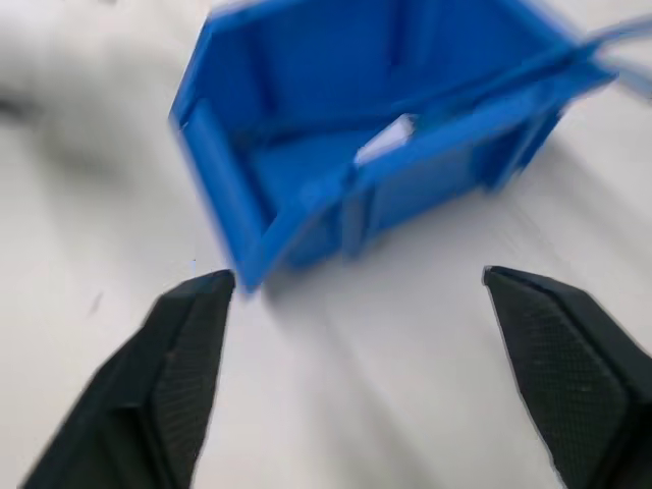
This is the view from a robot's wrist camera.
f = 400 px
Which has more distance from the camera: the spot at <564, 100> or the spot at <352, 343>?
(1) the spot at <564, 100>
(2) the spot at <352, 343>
2

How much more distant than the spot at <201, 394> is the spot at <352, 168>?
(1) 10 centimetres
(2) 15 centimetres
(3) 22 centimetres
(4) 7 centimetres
4

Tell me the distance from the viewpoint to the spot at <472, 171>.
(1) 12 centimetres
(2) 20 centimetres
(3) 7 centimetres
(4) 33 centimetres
2

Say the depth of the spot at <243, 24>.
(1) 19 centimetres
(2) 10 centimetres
1

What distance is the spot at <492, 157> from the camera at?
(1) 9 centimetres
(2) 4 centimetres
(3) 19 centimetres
3

